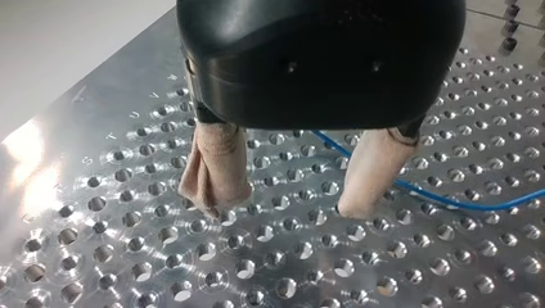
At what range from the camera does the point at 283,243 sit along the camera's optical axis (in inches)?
7.29

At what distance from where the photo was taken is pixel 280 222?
0.631ft

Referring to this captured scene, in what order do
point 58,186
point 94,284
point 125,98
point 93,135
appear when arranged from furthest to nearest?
1. point 125,98
2. point 93,135
3. point 58,186
4. point 94,284

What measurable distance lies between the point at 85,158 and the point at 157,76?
0.077m

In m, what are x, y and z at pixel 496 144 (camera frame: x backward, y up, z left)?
(-0.239, 0.013, -0.134)

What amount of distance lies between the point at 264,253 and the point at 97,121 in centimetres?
12.8

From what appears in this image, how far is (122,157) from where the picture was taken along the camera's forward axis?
0.696 feet

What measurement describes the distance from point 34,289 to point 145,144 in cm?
9.0

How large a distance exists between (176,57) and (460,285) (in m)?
0.223

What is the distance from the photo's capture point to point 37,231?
181 mm

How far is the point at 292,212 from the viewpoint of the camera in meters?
0.197

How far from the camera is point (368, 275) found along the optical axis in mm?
178

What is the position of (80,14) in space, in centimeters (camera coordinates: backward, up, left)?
(-30.1, 11.6, 15.1)

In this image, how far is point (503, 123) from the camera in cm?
25.2

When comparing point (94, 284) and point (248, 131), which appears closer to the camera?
point (94, 284)

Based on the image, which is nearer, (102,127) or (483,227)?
(483,227)

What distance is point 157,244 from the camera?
0.593 feet

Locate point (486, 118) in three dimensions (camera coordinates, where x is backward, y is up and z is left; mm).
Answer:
(-251, 30, -134)

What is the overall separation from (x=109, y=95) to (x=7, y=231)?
0.100 metres

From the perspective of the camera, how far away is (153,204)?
19.4 cm

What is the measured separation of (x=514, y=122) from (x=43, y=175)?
0.279 m

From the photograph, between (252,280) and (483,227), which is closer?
(252,280)

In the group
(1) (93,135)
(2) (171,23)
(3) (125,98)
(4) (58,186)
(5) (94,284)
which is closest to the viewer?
(5) (94,284)
